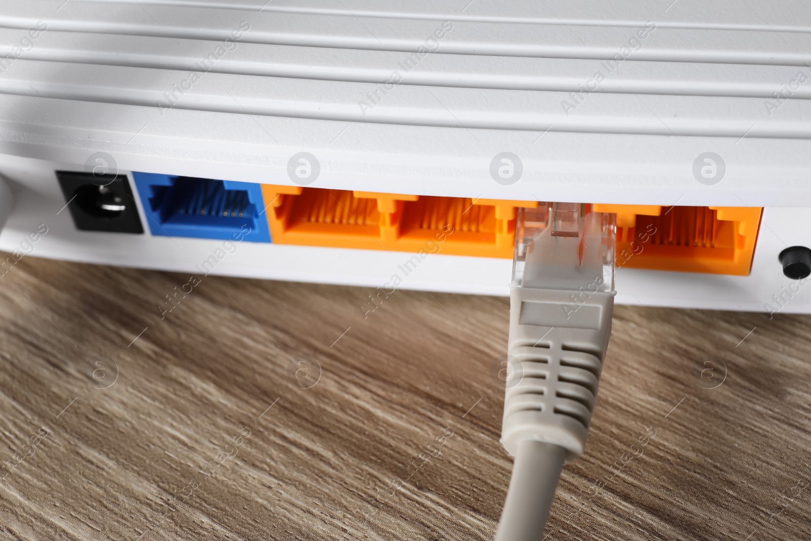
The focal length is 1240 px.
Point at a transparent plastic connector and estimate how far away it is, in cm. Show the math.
Position in the image: (564, 248)
Opposite edges: (515, 244), (614, 251)
Size in the image = √((614 − 515)² + (251 − 244)²) = 99 px
True size ≈ 1.1 cm
Distance = focal length × true size / size in the image = 1240 × 1.1 / 99 = 13.8 cm
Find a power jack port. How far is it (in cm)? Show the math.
Position in the image: (101, 202)
Opposite edges: (56, 174), (143, 228)
Size in the image = √((143 − 56)² + (228 − 174)²) = 102 px
True size ≈ 1.2 cm
Distance = focal length × true size / size in the image = 1240 × 1.2 / 102 = 14.6 cm
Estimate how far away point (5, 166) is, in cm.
14.8
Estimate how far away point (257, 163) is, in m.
0.137
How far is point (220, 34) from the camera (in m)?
0.146
